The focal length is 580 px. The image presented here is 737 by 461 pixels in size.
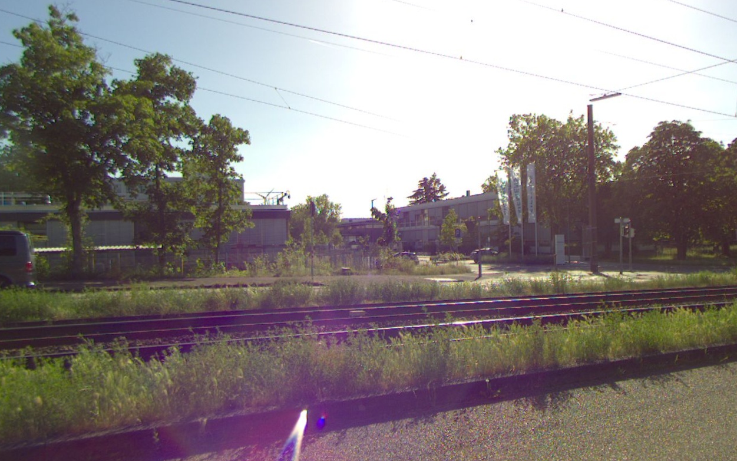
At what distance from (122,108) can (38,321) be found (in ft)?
41.3

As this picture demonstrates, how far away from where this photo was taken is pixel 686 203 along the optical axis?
49.7 meters

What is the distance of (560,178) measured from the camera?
72.3 m

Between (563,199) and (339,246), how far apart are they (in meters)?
35.9

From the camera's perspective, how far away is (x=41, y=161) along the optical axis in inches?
878

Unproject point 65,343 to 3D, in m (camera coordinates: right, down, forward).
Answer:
(-4.09, 1.47, 7.90)

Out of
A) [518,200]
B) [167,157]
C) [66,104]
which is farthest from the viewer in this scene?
[518,200]

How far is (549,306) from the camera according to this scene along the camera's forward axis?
1252cm

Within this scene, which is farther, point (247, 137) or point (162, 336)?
point (247, 137)

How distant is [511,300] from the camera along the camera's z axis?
13.1m

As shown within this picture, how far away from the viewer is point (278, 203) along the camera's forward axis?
4991 centimetres

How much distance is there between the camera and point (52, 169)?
2199 cm

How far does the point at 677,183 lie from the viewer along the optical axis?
165 ft

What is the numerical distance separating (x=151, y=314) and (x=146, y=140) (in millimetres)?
13593

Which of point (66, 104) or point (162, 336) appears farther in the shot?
point (66, 104)

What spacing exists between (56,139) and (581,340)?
20.7 m

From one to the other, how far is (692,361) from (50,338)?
8418 mm

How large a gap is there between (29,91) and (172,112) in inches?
325

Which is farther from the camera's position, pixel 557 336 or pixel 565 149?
pixel 565 149

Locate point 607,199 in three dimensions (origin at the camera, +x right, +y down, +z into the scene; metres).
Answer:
(23.34, -2.87, 56.02)

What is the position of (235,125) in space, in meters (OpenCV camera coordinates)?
(-6.57, -4.98, 28.98)

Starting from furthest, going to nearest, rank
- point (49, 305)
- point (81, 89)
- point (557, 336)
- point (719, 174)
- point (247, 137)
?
1. point (719, 174)
2. point (247, 137)
3. point (81, 89)
4. point (49, 305)
5. point (557, 336)

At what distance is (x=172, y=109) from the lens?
2904 cm
